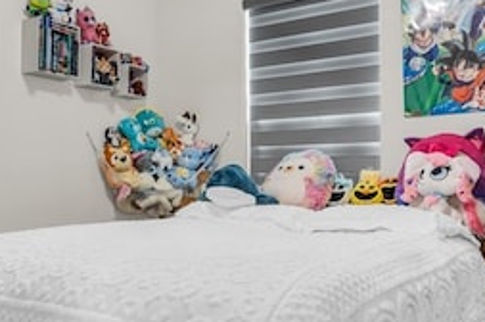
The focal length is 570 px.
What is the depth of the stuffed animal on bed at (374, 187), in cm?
287.5
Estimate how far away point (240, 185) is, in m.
2.953
